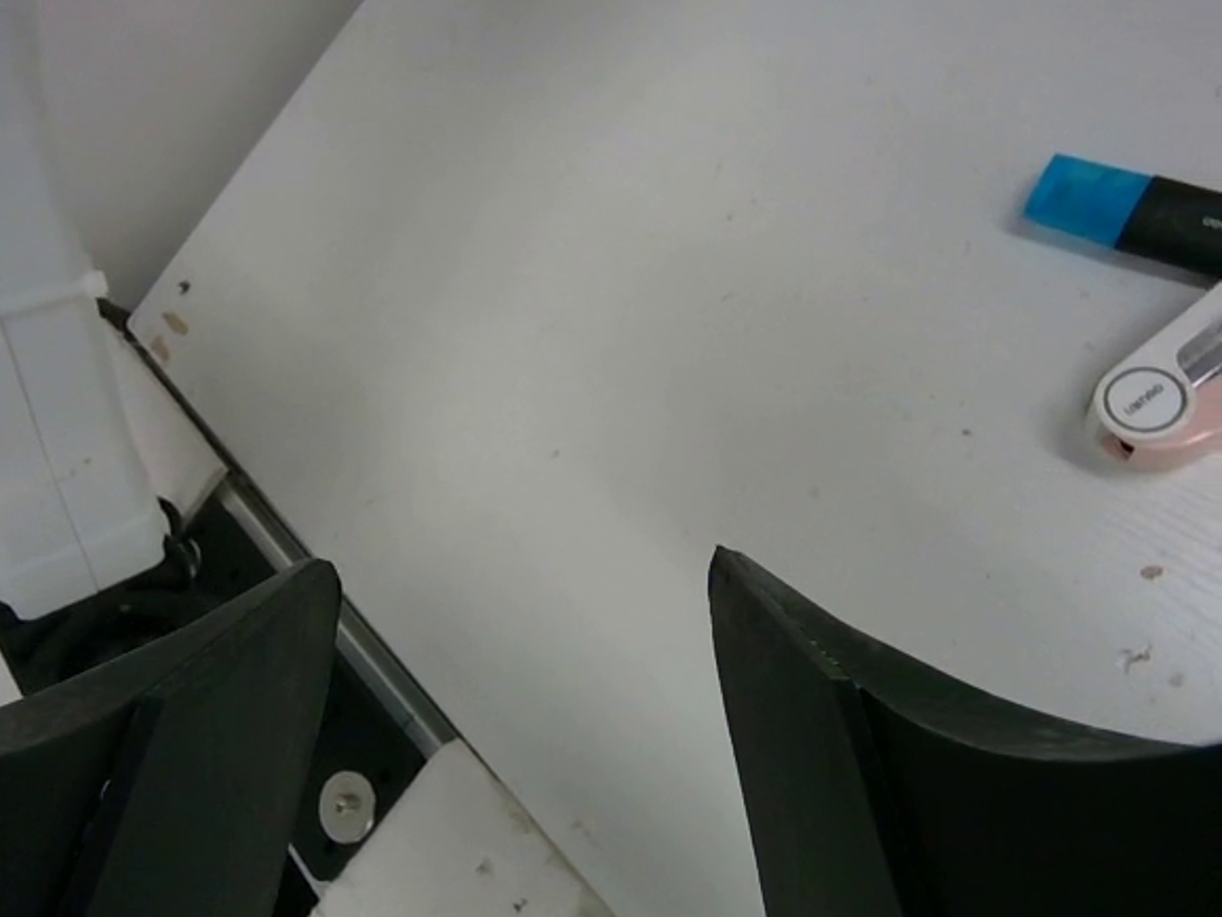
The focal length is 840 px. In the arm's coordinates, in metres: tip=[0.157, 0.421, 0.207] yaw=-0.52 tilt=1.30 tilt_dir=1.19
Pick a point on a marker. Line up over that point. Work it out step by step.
Marker: pixel (1159, 218)
Where the gripper would land: (768, 691)
Offset right in the image ≈ 0.150 m
Offset up in the image ≈ 0.138 m
Image right, in the arm's axes = (cos(yaw), sin(yaw)) = (cos(-0.52), sin(-0.52)) = (0.868, -0.497)
Image up, in the arm's axes = (-sin(yaw), cos(yaw)) = (0.497, 0.868)
Move = offset right × image right + offset up × image up = 0.150 × (0.868, -0.497) + 0.138 × (0.497, 0.868) = (0.199, 0.045) m
Goal = tip + move = (0.157, 0.421) + (0.199, 0.045) = (0.356, 0.466) m
Length of the move = √(0.199² + 0.045²) = 0.204 m
Lined up before moving (within 0.02 m)? 0.204 ≥ 0.02, so no
